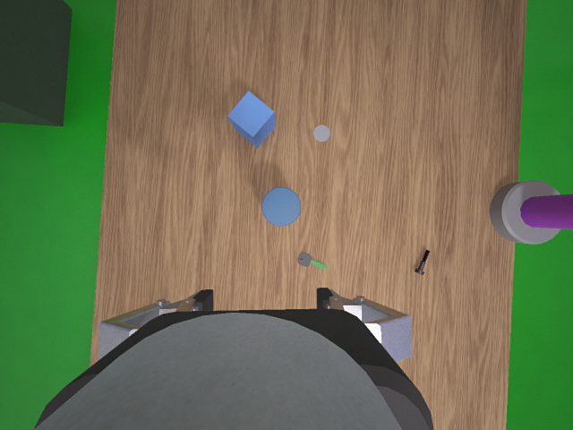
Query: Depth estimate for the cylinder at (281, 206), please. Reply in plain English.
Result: 24.5 centimeters, roughly.
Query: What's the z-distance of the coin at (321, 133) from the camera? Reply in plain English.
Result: About 29.7 centimeters from the camera.
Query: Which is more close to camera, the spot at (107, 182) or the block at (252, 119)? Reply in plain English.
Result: I'd say the block at (252, 119).
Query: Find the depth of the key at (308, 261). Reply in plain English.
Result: Roughly 29.4 centimeters.
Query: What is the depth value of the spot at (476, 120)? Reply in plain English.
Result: 30.1 centimeters, roughly.
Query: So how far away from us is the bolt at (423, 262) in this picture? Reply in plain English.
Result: Roughly 29.0 centimeters from the viewpoint.
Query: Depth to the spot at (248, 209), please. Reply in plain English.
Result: Approximately 29.6 centimeters.
